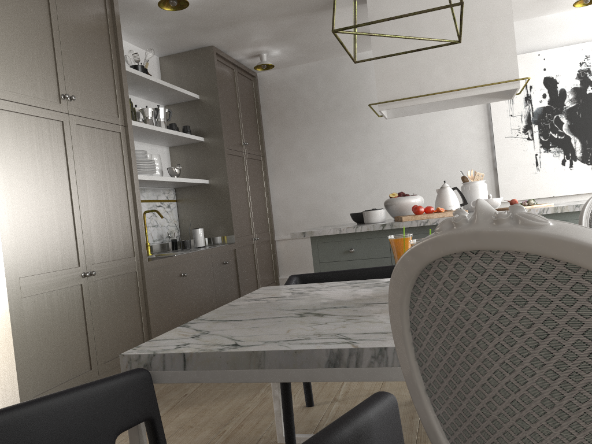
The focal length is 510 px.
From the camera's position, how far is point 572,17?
4551mm

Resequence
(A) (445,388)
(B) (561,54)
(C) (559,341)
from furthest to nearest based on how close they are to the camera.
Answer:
(B) (561,54)
(A) (445,388)
(C) (559,341)

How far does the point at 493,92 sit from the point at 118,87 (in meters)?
2.36

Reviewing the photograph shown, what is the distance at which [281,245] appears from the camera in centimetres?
544

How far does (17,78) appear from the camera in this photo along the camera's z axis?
2374 mm

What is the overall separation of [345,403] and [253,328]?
1.18m

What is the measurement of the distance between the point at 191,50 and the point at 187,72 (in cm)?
20

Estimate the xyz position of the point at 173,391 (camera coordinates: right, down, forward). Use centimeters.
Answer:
(-63, 87, 265)

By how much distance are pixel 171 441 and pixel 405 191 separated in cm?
360

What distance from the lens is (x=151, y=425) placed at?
3.45 ft

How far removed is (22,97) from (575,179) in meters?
4.35

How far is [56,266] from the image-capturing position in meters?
2.49

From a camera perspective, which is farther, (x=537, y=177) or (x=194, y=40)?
(x=537, y=177)

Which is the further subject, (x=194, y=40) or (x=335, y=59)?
(x=335, y=59)

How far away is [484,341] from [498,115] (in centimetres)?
467

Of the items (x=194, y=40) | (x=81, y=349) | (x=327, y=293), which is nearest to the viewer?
(x=327, y=293)

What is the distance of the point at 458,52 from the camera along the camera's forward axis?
3.35 metres

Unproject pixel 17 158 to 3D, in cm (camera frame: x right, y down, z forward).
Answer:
(-127, -29, 233)

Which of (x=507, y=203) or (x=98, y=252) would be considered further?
(x=507, y=203)

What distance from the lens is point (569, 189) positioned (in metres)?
4.58

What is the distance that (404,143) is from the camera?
198 inches

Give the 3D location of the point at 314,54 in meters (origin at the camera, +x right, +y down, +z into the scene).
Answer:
(0.18, -1.64, 4.99)

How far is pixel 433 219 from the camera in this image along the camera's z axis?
3085 mm
